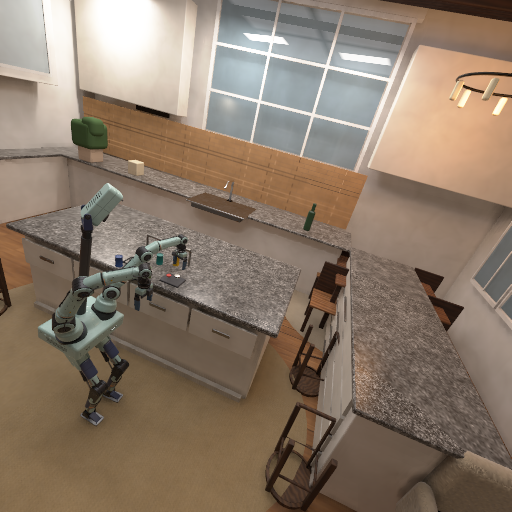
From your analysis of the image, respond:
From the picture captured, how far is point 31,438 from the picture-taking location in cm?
181.0

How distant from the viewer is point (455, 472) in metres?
1.378

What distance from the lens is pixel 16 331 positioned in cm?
248.3

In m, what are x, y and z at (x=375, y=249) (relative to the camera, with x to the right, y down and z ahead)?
(2.070, -0.113, 4.637)

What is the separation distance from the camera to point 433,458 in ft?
4.886

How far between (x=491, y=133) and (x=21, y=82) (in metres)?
6.479

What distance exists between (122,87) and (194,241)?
343.4cm

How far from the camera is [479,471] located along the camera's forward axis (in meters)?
1.330

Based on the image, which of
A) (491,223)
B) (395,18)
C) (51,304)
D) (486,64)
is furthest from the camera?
(491,223)

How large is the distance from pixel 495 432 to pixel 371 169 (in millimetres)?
3581

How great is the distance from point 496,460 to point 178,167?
16.428ft

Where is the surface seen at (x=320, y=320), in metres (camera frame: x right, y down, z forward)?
(0.886, 0.886, 3.676)

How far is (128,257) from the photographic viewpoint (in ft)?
7.653

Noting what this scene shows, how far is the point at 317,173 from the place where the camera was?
4086 millimetres

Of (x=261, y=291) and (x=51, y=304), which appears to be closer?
(x=261, y=291)

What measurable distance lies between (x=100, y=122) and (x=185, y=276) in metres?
3.427

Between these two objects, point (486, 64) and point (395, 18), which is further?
point (395, 18)

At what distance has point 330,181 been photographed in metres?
4.073

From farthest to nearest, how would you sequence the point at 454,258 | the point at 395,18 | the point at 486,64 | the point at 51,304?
the point at 454,258
the point at 395,18
the point at 486,64
the point at 51,304

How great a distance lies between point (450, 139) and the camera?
339.6cm

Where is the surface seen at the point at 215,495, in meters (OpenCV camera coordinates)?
(-0.267, 1.582, 1.768)

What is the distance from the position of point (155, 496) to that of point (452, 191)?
448.8 centimetres
